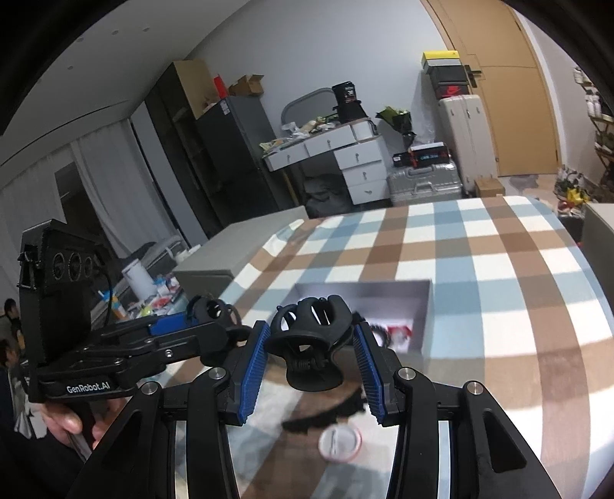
Operator: What's the as-the-crow-flies distance from the spot at (485, 328) to the spot at (479, 254)?
[A] 72 cm [B] 33 cm [C] 7 cm [D] 15 cm
Robot: [D] 15 cm
Operator: Give the depth of the spot at (240, 171) relative to the camera.
[A] 109 cm [B] 373 cm [C] 59 cm [D] 202 cm
Robot: [D] 202 cm
Operator: Is the spot at (351, 84) out past 220 cm from the camera?
[A] Yes [B] No
Robot: [B] No
Operator: camera to the spot at (446, 235) longer than camera to the spot at (484, 251)?
[A] No [B] Yes
Robot: [B] Yes
Operator: Say whether the spot at (479, 254) is located less than 70 cm from the camera that shot this.
[A] Yes [B] No
Robot: [A] Yes
Operator: Depth estimate for the spot at (485, 328), please.
[A] 13 cm [B] 21 cm [C] 33 cm [D] 52 cm
Robot: [B] 21 cm
